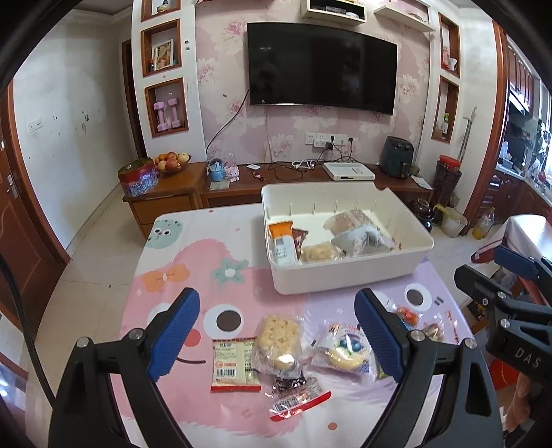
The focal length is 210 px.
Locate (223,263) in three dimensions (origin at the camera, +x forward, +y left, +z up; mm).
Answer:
(421, 105, -60)

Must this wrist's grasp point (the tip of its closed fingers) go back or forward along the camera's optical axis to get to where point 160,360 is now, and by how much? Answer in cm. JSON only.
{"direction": "back", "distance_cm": 6.7}

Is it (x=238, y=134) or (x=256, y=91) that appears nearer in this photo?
(x=256, y=91)

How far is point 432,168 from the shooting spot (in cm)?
153.2

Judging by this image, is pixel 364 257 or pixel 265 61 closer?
pixel 364 257

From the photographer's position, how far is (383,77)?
42.94 inches

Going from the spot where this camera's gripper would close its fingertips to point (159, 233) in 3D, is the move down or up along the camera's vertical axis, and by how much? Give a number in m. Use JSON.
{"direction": "up", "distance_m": 0.036}

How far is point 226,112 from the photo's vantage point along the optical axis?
129.1 cm

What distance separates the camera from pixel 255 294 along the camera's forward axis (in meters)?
0.365

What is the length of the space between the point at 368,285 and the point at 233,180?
1179mm

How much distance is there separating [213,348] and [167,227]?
356 millimetres

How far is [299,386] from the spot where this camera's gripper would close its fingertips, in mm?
201

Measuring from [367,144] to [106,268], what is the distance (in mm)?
2310

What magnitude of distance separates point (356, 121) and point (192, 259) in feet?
5.114

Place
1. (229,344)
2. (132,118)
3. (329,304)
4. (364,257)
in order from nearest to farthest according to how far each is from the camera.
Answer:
(229,344)
(364,257)
(329,304)
(132,118)

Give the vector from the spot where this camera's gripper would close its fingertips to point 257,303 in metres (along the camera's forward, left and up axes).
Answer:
(0.219, 0.030, -0.085)

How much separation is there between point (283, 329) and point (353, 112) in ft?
5.276

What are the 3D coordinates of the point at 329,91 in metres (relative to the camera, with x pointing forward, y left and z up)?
(1.191, -0.377, 0.980)

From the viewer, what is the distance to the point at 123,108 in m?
1.979

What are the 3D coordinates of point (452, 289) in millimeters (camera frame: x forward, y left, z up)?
(1044, -1229, -386)

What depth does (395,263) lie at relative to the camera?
0.329 m

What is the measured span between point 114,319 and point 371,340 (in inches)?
56.04

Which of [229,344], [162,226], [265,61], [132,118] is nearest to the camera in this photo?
[229,344]

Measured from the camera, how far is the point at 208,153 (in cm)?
147.9

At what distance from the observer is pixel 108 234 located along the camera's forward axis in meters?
1.556

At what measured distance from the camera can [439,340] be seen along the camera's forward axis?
22.7cm

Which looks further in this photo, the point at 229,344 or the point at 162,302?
the point at 162,302
